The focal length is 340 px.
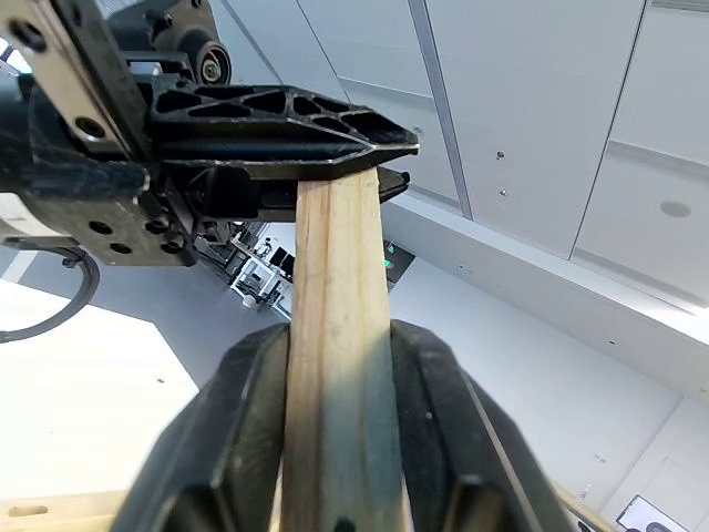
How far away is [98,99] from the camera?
0.299 feet

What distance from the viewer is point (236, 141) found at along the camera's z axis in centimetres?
10.8

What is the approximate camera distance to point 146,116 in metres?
0.104

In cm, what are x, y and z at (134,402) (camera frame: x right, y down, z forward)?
(-32.6, 16.8, 50.8)

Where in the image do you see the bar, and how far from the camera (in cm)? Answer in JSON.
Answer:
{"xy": [334, 334], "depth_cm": 9.1}

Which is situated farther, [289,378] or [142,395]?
[142,395]

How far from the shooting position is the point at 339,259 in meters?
0.103

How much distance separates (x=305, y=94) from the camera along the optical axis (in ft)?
0.368

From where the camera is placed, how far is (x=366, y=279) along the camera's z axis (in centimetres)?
10.1

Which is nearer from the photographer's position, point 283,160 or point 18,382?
point 283,160

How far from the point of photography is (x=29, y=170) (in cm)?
11.3

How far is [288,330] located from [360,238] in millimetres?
37

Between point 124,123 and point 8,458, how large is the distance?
423 mm

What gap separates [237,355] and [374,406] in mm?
35

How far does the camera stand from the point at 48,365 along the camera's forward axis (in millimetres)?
469

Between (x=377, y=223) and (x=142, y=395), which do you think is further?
(x=142, y=395)

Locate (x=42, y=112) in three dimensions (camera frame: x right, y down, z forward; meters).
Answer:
(-0.098, -0.057, 0.105)

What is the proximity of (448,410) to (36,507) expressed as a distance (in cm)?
43.0
